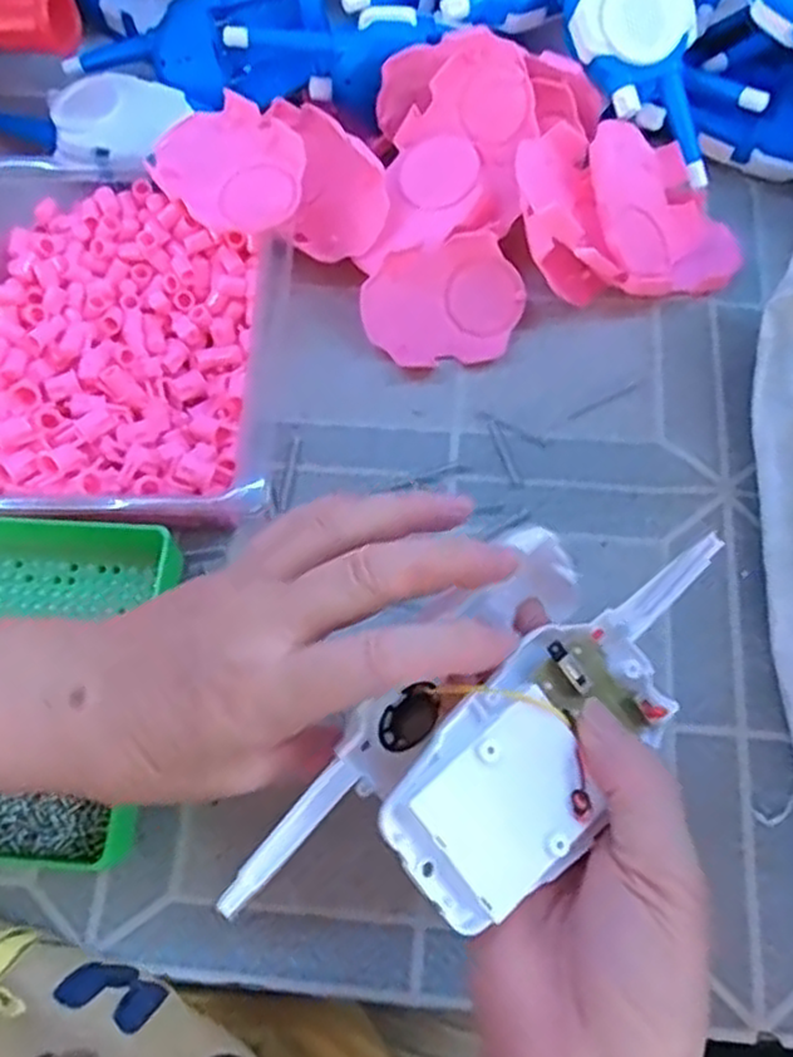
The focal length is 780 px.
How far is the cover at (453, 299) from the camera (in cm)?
42.6
